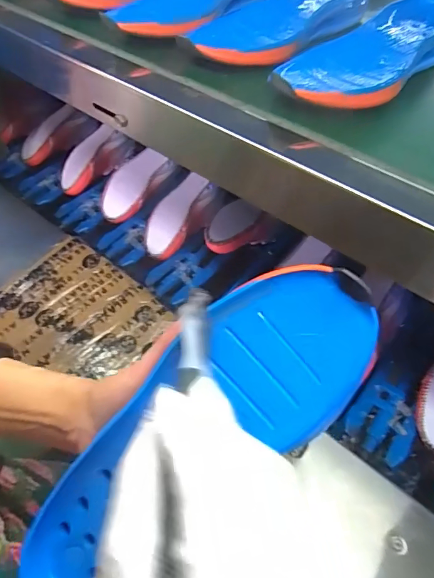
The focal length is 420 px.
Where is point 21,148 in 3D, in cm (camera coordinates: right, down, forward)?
(-45.9, -33.2, 97.6)

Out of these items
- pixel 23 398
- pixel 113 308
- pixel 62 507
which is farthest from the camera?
pixel 113 308

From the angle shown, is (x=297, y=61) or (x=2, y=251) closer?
(x=297, y=61)

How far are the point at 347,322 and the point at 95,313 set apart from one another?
549 millimetres

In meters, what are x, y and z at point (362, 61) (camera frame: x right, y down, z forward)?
(0.149, -0.233, 0.412)

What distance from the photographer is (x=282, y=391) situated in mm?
273

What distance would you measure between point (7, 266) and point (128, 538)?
0.798 metres

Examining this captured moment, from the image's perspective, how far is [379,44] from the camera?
41.5 cm

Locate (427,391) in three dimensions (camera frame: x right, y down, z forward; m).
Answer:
(0.305, 0.146, 0.630)

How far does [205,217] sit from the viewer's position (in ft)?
2.681

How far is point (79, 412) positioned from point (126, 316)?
1.319 feet

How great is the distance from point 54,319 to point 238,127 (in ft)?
1.617

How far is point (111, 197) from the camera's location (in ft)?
2.853

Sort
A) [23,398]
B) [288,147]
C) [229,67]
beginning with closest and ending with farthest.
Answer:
[23,398] → [288,147] → [229,67]

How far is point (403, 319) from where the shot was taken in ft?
2.317

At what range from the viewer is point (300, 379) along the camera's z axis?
0.884 ft

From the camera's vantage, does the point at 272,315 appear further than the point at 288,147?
No

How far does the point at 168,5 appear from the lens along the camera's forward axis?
0.502 m

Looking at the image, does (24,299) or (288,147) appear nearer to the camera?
(288,147)

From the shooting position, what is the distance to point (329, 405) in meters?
0.262

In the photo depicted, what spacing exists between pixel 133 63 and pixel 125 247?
0.415 m

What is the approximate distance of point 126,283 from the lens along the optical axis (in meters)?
0.751

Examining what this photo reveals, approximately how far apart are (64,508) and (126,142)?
813 mm
